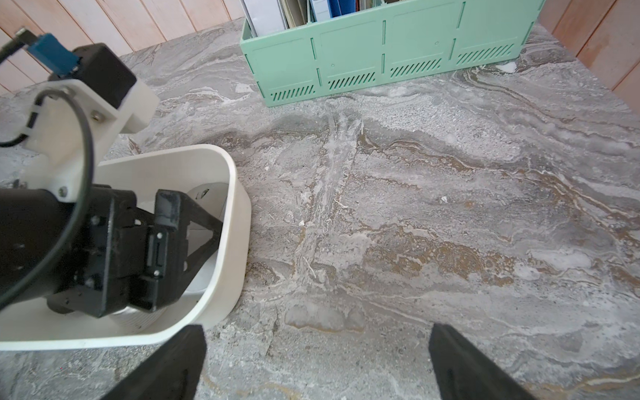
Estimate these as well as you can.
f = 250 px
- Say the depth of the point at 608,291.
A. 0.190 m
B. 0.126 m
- A
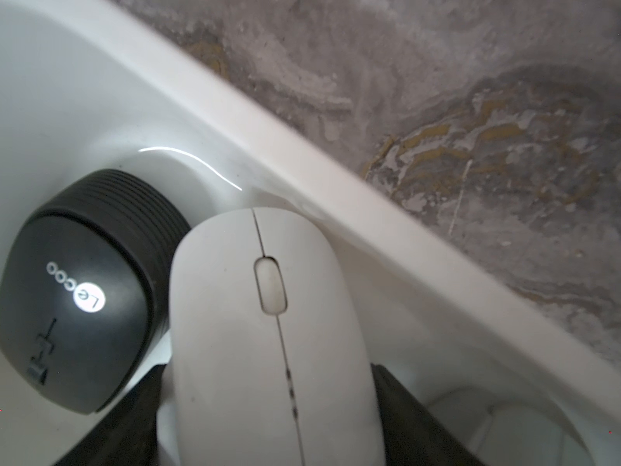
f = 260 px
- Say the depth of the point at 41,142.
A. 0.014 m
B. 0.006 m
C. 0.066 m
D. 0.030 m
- C
